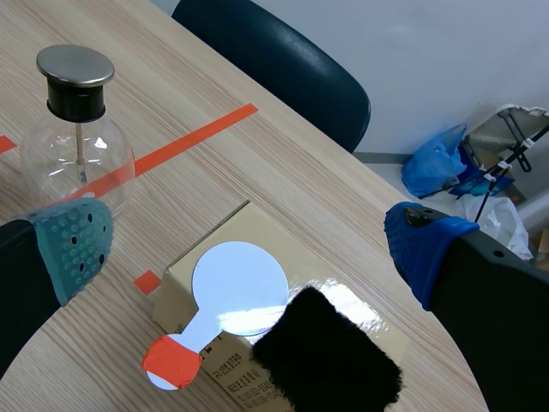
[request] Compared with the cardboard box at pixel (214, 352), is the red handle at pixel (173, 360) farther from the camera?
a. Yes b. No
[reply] b.
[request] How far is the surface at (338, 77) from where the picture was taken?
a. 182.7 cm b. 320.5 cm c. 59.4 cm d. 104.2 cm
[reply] c.
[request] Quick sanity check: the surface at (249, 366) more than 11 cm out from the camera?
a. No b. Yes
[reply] b.
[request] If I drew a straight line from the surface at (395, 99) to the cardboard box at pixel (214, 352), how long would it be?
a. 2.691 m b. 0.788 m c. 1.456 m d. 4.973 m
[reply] c.
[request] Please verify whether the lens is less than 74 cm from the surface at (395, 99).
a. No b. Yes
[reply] a.
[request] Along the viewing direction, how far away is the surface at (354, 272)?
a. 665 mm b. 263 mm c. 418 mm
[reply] c.
